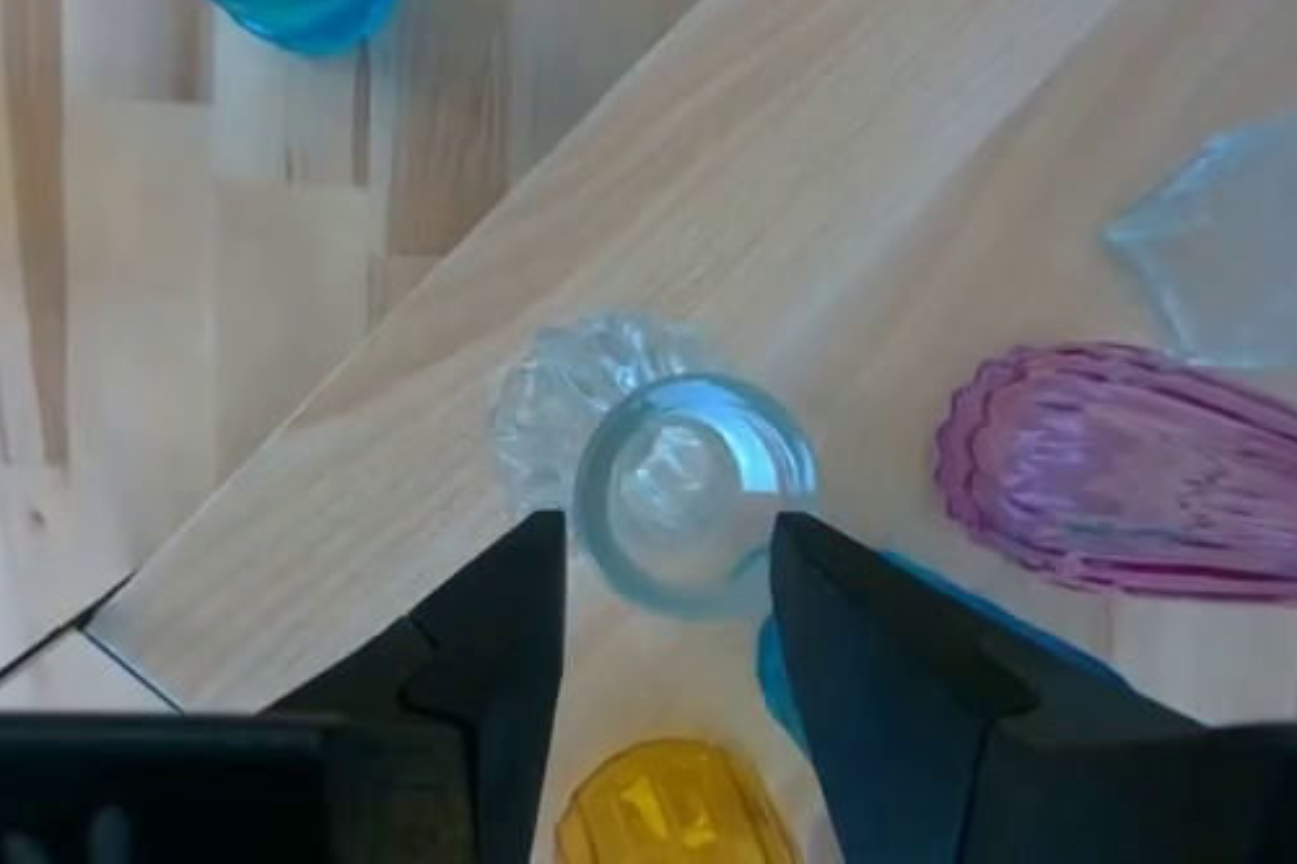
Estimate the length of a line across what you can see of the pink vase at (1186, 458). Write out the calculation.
True size ≈ 5.5 cm
Opposite edges: (1178, 594), (1192, 369)
Size in pixels = √((1192 - 1178)² + (594 - 369)²) = 225 px
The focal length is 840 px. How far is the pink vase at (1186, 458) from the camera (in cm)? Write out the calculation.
Depth = focal length · true size / size in pixels = 840 · 5.5 / 225 = 20.5 cm
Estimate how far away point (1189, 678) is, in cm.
32.5
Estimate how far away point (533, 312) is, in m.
0.233
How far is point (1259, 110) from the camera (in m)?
0.260
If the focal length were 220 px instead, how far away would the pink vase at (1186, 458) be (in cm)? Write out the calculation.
Depth = focal length · true size / size in pixels = 220 · 5.5 / 225 = 5.4 cm
